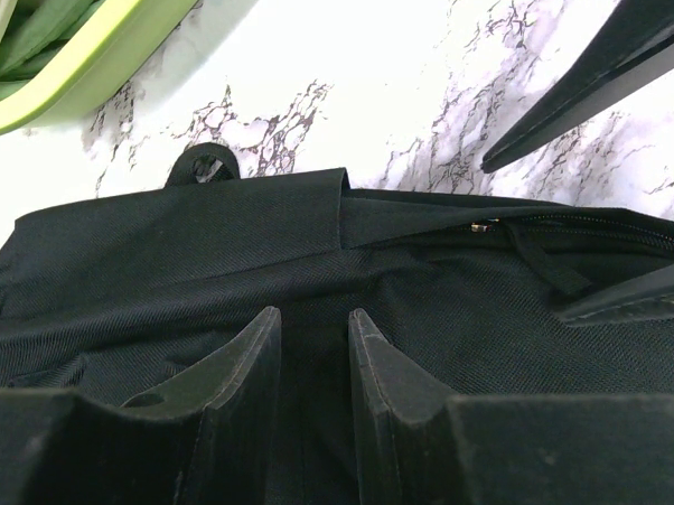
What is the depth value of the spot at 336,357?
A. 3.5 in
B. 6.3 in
B
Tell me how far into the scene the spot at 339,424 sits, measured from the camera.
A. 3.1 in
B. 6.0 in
B
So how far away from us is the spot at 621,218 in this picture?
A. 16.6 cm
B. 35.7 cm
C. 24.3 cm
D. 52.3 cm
A
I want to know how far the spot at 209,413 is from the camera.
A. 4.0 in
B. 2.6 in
B
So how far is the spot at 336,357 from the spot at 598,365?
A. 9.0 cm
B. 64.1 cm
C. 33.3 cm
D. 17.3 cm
A
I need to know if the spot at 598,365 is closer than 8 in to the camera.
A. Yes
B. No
A
